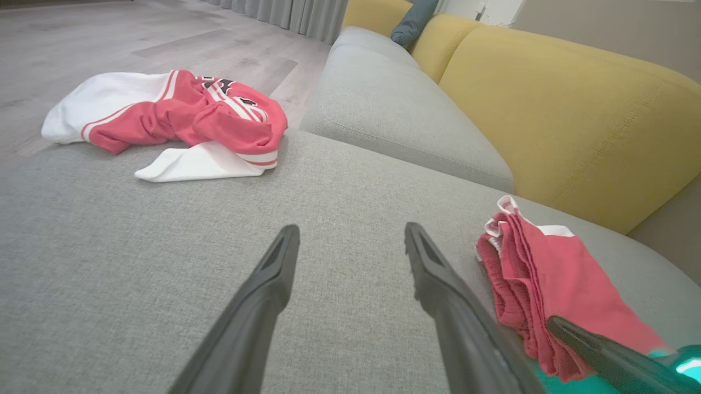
What's the length of the vector from the garment near (547, 273) to the yellow backrest near (547, 110)?
I get 68.0 cm.
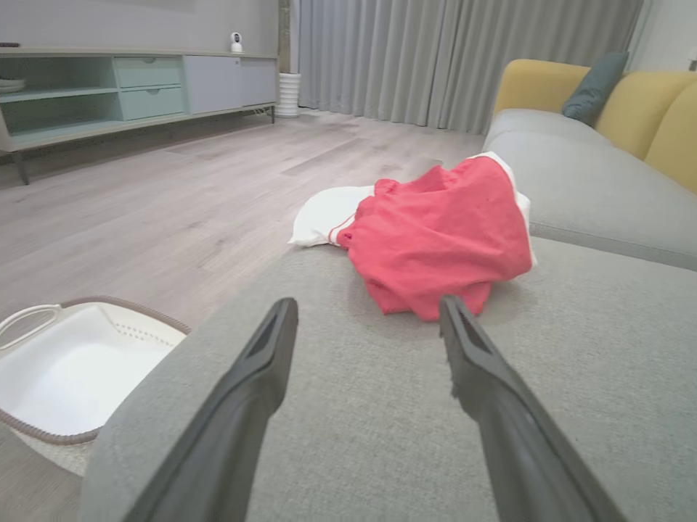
What's the length of the vector from the garment near (439, 235) to pixel (35, 349)?
I get 68.0 cm.
